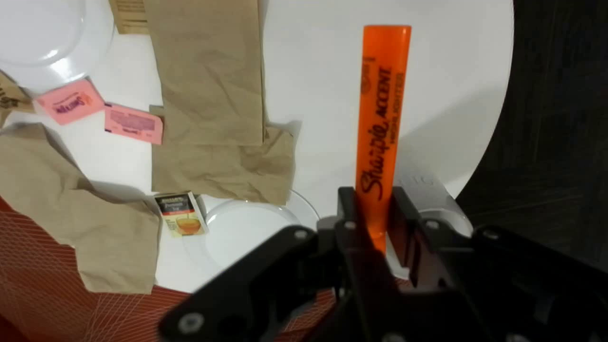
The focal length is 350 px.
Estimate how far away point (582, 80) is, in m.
1.12
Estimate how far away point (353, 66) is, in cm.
36.1
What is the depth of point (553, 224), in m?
1.44
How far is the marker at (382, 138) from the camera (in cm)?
13.1
